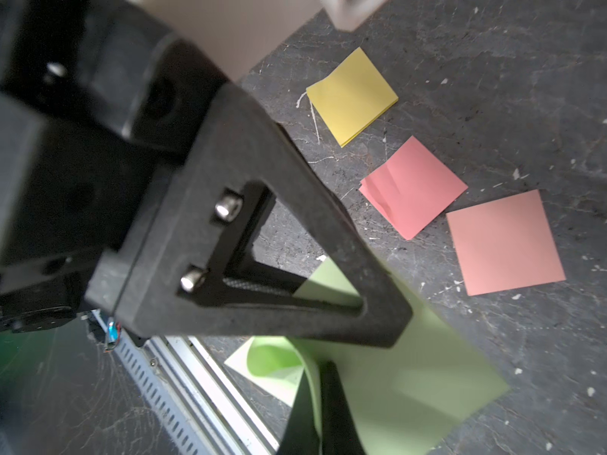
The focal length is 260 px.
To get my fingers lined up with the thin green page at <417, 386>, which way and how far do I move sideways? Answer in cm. Right by 3.3 centimetres.
